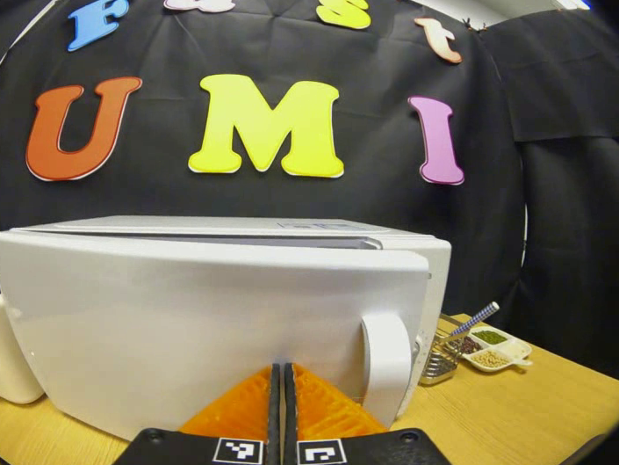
How far off is point column 394, row 374 from whoever took this picture?
Options: 21.5 inches | 13.1 inches | 4.8 inches | 8.0 inches
Answer: 4.8 inches
From the camera, how far is point column 138, row 306?
Options: 4.8 inches | 2.1 inches | 1.4 inches | 3.2 inches
Answer: 4.8 inches
farther from camera: point column 203, row 250 or point column 465, row 334?
Options: point column 465, row 334 | point column 203, row 250
Answer: point column 465, row 334
What's the camera depth reading for point column 86, row 159?
Options: 17.3 inches | 8.8 inches | 34.1 inches | 4.5 inches
Answer: 17.3 inches
